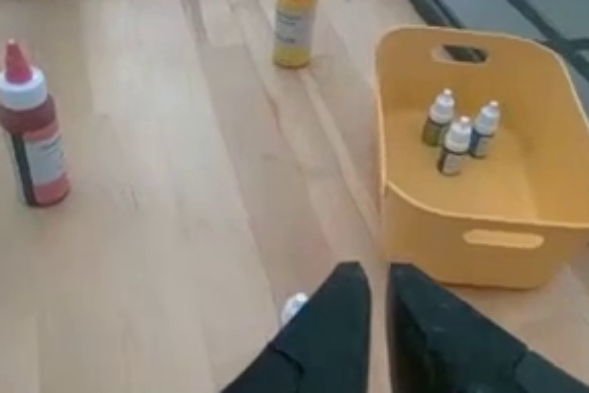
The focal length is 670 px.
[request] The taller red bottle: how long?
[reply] 11.2 centimetres
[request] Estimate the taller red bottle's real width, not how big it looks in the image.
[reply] 3.3 centimetres
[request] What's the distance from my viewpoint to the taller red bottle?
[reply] 40.5 centimetres
